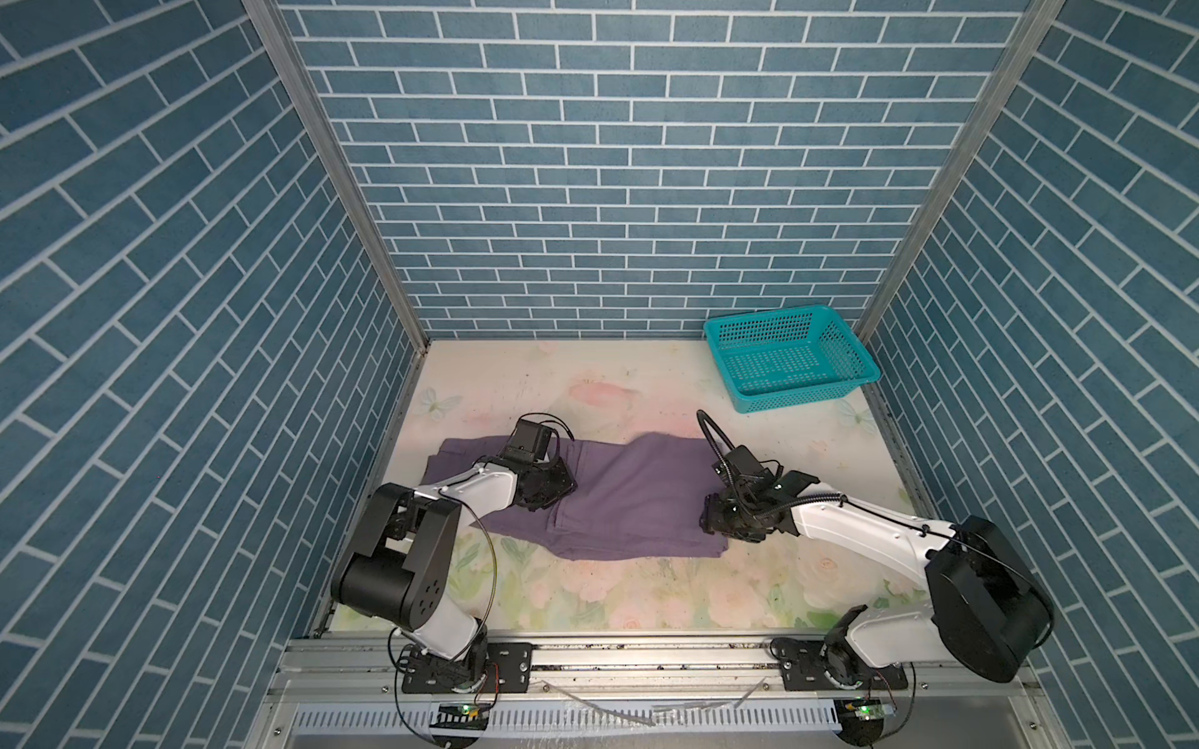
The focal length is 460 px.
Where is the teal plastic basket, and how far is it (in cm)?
(771, 359), 119.9 cm
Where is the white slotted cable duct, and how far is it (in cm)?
(757, 716), 71.3 cm
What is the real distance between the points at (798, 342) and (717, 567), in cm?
64.5
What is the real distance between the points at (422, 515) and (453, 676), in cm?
34.1
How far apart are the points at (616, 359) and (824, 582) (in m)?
0.68
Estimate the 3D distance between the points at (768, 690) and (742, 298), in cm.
83.4
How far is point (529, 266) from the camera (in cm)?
109.5
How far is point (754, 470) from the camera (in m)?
0.70
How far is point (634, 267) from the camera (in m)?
1.09
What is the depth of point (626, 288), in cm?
113.9
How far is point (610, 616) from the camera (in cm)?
80.6
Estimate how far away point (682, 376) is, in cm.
116.4
